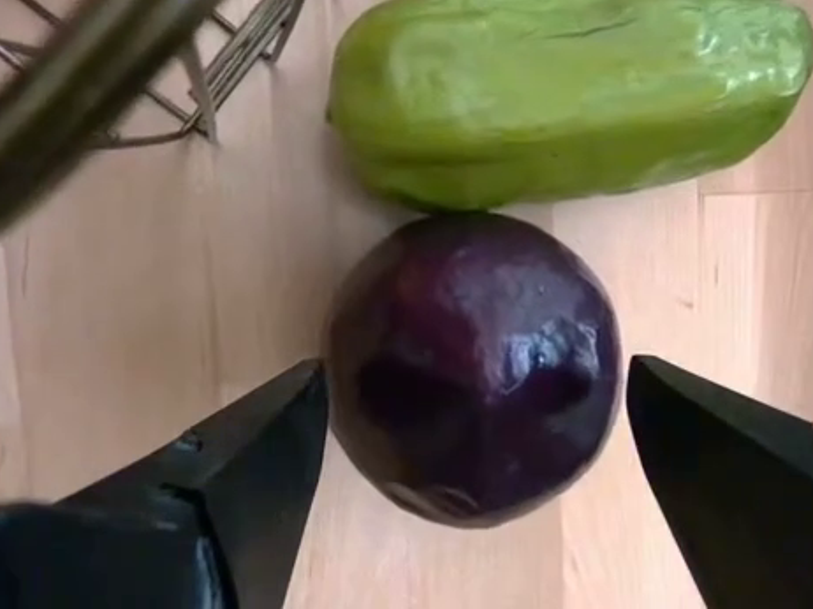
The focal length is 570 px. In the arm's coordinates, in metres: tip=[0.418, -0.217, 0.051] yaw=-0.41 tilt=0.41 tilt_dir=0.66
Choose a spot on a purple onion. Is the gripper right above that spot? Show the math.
Purple onion: at (474, 366)
Going straight down, the gripper lands at: (473, 389)
Error right in the image ≈ -0.001 m
Error up in the image ≈ 0.005 m
Image right, in the arm's axes = (cos(yaw), sin(yaw)) = (cos(-0.41), sin(-0.41)) = (0.917, -0.399)
Image up, in the arm's axes = (-sin(yaw), cos(yaw)) = (0.399, 0.917)
Move = error right × image right + error up × image up = -0.001 × (0.917, -0.399) + 0.005 × (0.399, 0.917) = (0.001, 0.005) m
Goal = tip + move = (0.418, -0.217) + (0.001, 0.005) = (0.419, -0.212) m
Distance to move = √(0.001² + 0.005²) = 0.005 m
Lined up (within 0.02 m)? 0.005 < 0.02, so yes
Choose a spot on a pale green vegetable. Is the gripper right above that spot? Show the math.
Pale green vegetable: at (574, 85)
Going straight down, the gripper lands at: (473, 389)
Error right in the image ≈ 0.022 m
Error up in the image ≈ 0.061 m
Image right, in the arm's axes = (cos(yaw), sin(yaw)) = (cos(-0.41), sin(-0.41)) = (0.917, -0.399)
Image up, in the arm's axes = (-sin(yaw), cos(yaw)) = (0.399, 0.917)
Move = error right × image right + error up × image up = 0.022 × (0.917, -0.399) + 0.061 × (0.399, 0.917) = (0.045, 0.047) m
Goal = tip + move = (0.418, -0.217) + (0.045, 0.047) = (0.463, -0.170) m
Distance to move = √(0.045² + 0.047²) = 0.065 m
Lined up (within 0.02 m)? 0.065 ≥ 0.02, so no
